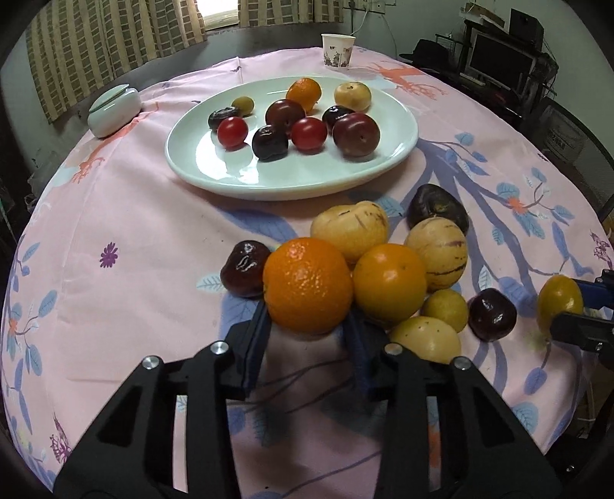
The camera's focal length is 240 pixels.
Between the spot at pixel (217, 169) and the spot at pixel (469, 311), the greater distance from the camera belongs to the spot at pixel (217, 169).
The depth of the spot at pixel (363, 215) is 12 cm.
The spot at pixel (154, 136) sits 26 cm from the camera.
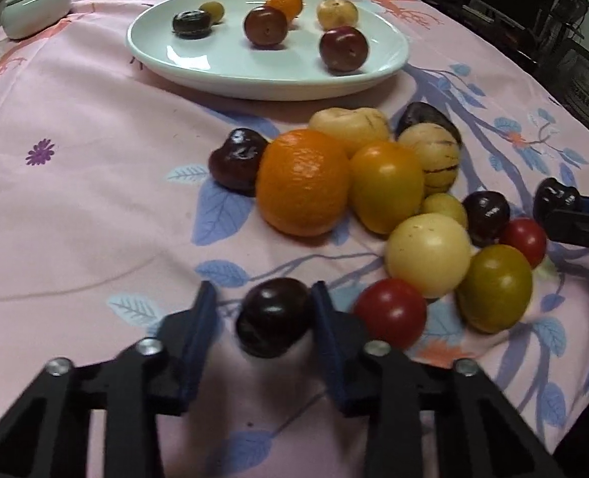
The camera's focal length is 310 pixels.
Between the spot at pixel (301, 411) and the spot at pixel (244, 59), the greater distance from the camera belongs to the spot at pixel (244, 59).
The depth of the spot at pixel (490, 163) is 20 cm.
The spot at pixel (301, 99) sits 18 cm from the camera.
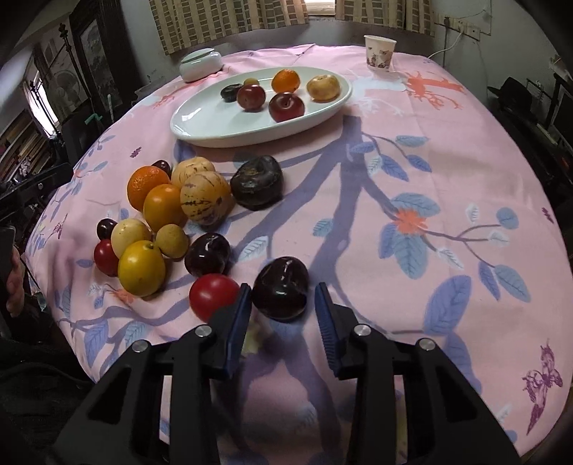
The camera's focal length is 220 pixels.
Between the spot at pixel (388, 140) and the spot at pixel (235, 87), the greater distance from the camera belongs to the spot at pixel (235, 87).
The depth of the spot at pixel (404, 373) is 6 cm.
The spot at pixel (312, 156) sits 20 cm from the camera.
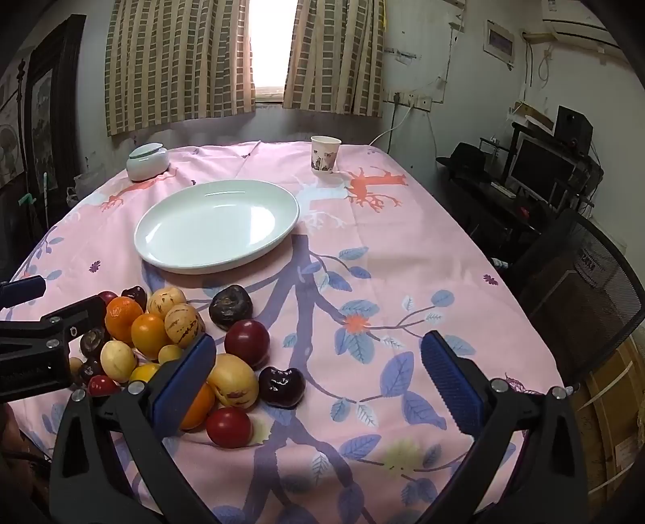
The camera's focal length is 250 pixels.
Between the spot at pixel (269, 405) and the spot at pixel (379, 249), the greater distance from the camera belongs to the spot at pixel (379, 249).
The depth of the spot at pixel (458, 180) is 107 cm.
The spot at pixel (392, 104) sits 106 cm from the camera.
